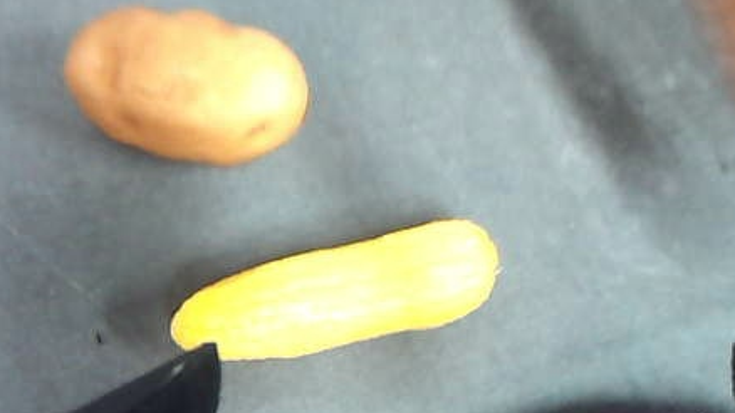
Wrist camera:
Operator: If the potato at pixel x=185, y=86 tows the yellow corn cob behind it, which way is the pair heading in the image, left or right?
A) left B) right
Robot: A)
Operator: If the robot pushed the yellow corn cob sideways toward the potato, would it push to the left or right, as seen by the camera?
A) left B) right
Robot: A)
